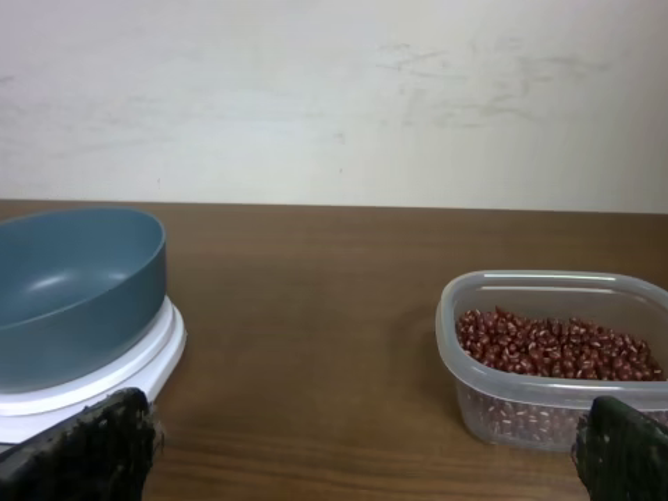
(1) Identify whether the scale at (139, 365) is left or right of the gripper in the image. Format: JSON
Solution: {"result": "left"}
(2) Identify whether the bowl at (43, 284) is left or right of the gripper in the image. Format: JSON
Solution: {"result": "left"}
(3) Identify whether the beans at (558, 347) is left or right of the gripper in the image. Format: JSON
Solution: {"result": "right"}
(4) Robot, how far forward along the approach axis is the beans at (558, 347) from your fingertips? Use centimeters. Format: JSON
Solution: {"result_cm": 18.0}
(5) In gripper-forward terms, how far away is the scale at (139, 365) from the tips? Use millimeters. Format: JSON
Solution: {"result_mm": 178}
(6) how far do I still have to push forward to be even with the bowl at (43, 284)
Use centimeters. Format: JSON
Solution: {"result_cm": 25.1}
